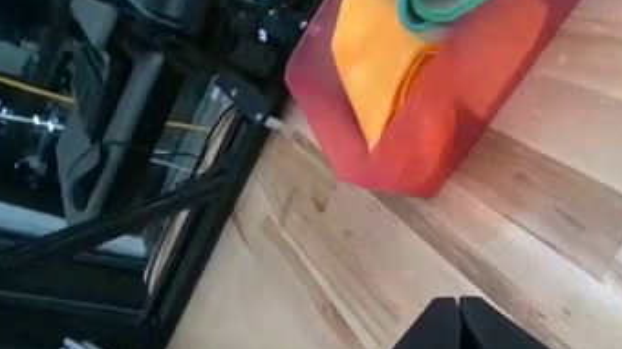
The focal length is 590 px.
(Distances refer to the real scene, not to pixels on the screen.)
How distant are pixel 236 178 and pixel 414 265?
33.2 cm

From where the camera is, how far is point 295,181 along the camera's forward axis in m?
0.58

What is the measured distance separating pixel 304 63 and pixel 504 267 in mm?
250

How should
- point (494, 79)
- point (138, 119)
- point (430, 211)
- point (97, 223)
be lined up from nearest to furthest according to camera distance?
point (494, 79) < point (430, 211) < point (97, 223) < point (138, 119)

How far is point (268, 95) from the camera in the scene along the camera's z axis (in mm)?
659

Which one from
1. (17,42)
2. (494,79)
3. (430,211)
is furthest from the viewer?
(17,42)

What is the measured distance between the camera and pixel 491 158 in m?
0.37

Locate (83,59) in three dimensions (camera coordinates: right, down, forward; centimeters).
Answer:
(-44.8, -22.7, 129.4)

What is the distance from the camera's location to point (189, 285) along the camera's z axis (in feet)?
2.34

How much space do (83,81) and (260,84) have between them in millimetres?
713

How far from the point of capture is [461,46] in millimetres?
338

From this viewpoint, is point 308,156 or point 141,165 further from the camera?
point 141,165

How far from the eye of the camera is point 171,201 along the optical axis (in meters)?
0.68

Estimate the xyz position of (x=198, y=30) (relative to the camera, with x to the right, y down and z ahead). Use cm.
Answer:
(-10.4, -13.7, 60.4)

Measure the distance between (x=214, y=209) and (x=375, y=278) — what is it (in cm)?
31.1

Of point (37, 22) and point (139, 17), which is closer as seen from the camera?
point (139, 17)

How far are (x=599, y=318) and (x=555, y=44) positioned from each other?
0.573 ft

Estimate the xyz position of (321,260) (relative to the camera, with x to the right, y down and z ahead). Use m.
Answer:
(0.010, 0.073, 0.499)

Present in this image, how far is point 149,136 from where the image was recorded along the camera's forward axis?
3.312ft

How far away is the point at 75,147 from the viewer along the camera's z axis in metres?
1.16

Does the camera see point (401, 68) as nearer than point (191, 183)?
Yes

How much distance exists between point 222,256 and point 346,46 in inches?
12.09

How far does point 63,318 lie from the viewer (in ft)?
2.23
